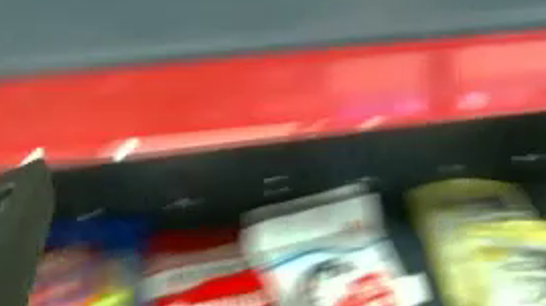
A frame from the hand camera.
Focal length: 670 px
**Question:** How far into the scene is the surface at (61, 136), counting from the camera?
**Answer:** 32.1 cm from the camera.

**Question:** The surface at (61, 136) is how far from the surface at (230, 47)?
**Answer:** 9.2 cm or so.

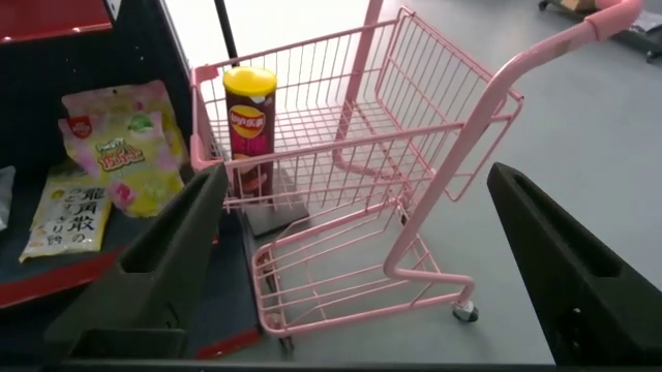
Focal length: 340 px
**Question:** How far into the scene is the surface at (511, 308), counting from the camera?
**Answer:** 108.1 cm from the camera.

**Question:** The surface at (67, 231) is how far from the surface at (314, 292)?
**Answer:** 69.5 cm or so.

